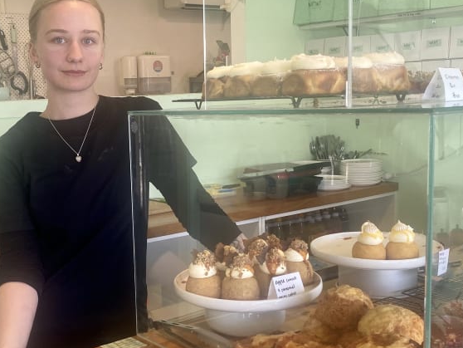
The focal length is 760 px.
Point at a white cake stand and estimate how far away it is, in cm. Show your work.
Position in the image: (245, 308)
Edge pixels: (177, 294), (313, 300)
Apparent size = sqrt((313 - 177)^2 + (300 - 294)^2) = 136 px
Physical size ≈ 22.1 cm
Depth = focal length * physical size / apparent size = 760 * 22.1 / 136 = 123.5 cm
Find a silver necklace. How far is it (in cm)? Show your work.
Position in the image: (84, 135)
Edge pixels: (68, 148), (96, 105)
Apparent size = sqrt((96 - 68)^2 + (148 - 105)^2) = 51 px
Physical size ≈ 11.3 cm
Depth = focal length * physical size / apparent size = 760 * 11.3 / 51 = 168.4 cm
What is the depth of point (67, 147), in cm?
168.8
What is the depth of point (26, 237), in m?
1.64
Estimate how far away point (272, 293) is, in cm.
119.6
